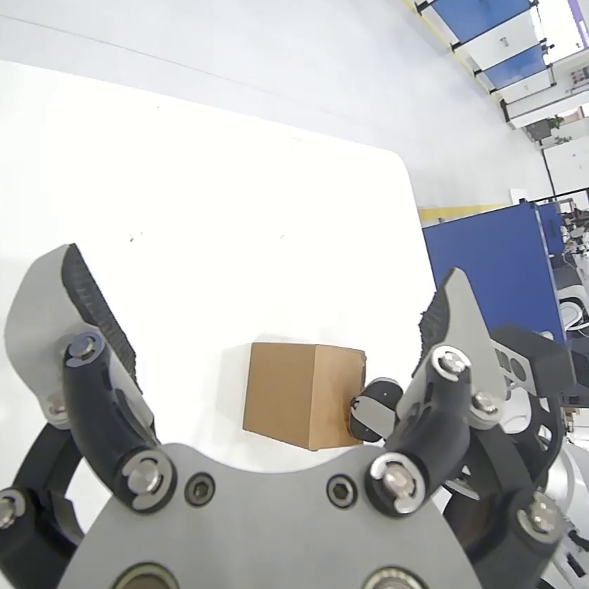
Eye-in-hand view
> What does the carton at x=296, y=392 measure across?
Edge to edge, the carton at x=296, y=392 spans 9.4cm.
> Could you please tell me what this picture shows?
It shows a robotic gripper's open fingers over a white surface, with a brown box between them and another robotic gripper beside the box.
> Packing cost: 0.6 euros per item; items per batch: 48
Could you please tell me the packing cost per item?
The packing cost is 0.6 euros per item.
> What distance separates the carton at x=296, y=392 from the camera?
The scene depth at the carton at x=296, y=392 is 27.5cm.
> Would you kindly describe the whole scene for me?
A grey and black gripper fills the bottom of the view, with its two fingers open above a white surface where a brown box sits. Part of another robotic device reaches in from the right, its black and grey end next to the box. Beyond the surface there is a pale floor, along with blue and white panels and some cluttered equipment on the right.
